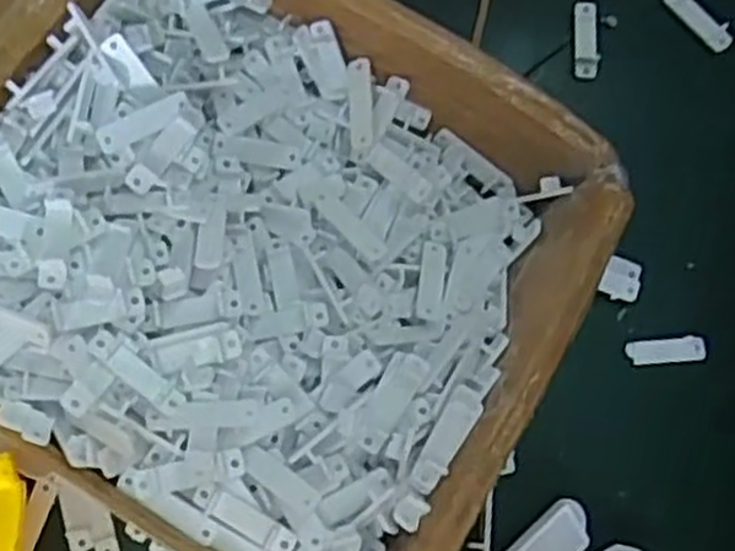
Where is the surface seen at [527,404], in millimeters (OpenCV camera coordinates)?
(51, 44, 305)

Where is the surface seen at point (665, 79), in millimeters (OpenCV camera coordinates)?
(138, -92, 459)

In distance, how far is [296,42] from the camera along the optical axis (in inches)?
14.01

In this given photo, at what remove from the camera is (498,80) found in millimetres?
349

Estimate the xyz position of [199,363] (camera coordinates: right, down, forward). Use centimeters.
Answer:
(-5.8, 3.0, 29.2)

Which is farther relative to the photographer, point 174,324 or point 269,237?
point 269,237

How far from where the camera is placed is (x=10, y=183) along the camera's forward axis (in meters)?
0.291

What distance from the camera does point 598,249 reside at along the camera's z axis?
32.3 centimetres

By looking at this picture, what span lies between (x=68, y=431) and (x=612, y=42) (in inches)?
12.33

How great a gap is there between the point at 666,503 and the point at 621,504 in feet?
0.065

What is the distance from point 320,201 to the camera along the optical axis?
347 mm

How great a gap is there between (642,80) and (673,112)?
0.025 meters

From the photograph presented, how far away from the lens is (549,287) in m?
0.332

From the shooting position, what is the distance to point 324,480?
0.293m

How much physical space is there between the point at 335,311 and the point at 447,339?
43mm

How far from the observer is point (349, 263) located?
34.2cm

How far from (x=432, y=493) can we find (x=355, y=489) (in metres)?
0.026

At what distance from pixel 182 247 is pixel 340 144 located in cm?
9.0

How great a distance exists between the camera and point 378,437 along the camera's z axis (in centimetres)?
30.3
